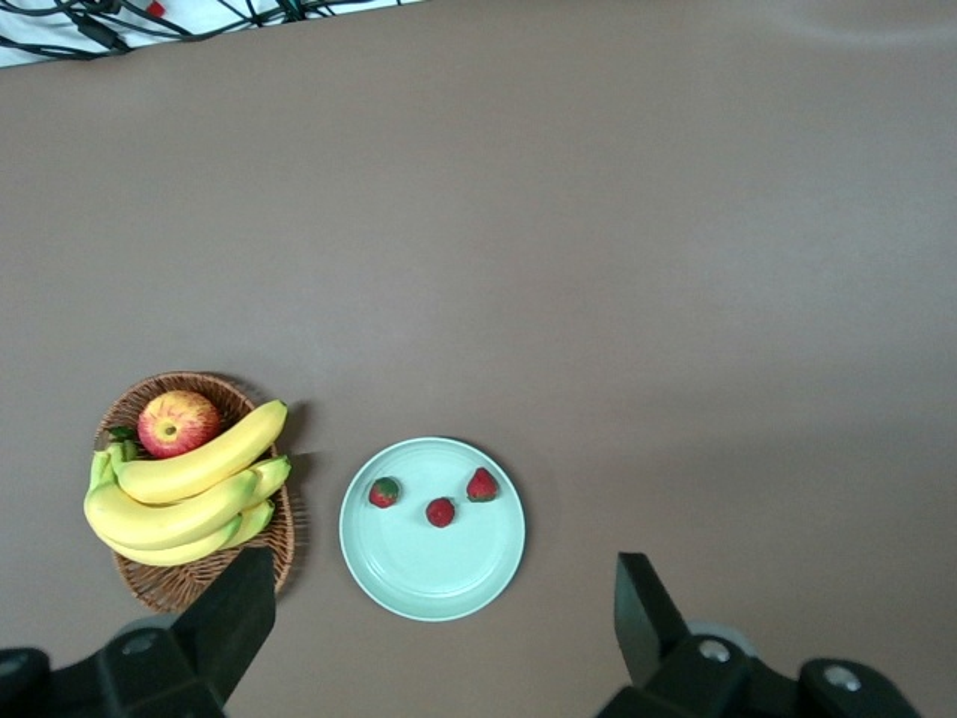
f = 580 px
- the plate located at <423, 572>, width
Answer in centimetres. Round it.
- 20 centimetres
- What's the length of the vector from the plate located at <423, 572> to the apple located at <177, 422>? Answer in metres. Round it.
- 0.30 metres
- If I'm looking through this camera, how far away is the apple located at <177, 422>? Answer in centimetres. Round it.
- 58 centimetres
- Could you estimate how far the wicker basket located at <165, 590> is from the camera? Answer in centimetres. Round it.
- 64 centimetres
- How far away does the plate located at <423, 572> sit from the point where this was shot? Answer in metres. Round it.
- 0.64 metres
